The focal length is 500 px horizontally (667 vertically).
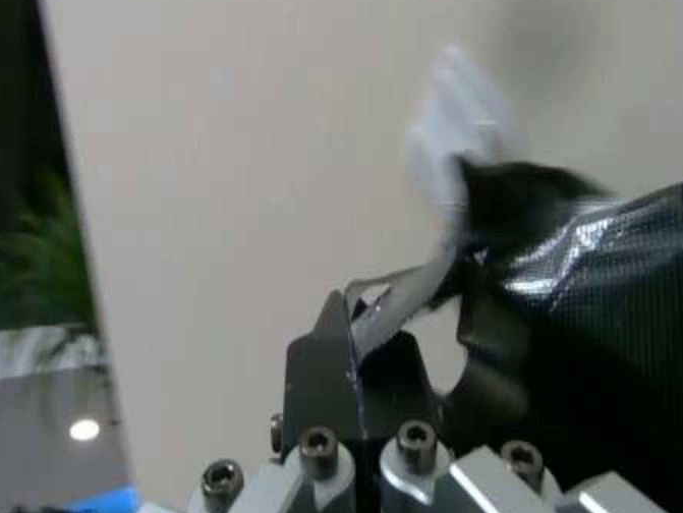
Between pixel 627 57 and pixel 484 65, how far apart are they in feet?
0.178

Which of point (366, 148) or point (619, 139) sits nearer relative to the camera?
point (619, 139)

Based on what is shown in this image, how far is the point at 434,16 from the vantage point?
0.230 metres

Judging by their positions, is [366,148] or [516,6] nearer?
[516,6]

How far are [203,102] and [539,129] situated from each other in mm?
320

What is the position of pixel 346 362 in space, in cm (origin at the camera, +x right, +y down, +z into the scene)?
(0.1, 1.9, 12.0)

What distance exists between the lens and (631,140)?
0.168m

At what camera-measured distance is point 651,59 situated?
0.163m

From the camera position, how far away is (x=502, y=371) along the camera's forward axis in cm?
12.6

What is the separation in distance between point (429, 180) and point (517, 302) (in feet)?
0.382

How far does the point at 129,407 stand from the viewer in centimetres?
67.7

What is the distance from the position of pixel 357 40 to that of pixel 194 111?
9.03 inches

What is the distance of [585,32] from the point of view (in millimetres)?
179

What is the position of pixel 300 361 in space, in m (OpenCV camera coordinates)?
(-0.010, 0.020, 0.122)

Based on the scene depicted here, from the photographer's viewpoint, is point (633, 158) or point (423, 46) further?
point (423, 46)

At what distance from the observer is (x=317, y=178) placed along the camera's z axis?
305 millimetres

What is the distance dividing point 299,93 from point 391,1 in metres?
0.085

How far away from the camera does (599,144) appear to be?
17.6 cm

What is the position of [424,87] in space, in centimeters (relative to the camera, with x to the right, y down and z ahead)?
(3.8, -5.9, 23.5)

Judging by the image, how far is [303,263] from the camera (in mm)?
322

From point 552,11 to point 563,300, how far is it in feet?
0.355
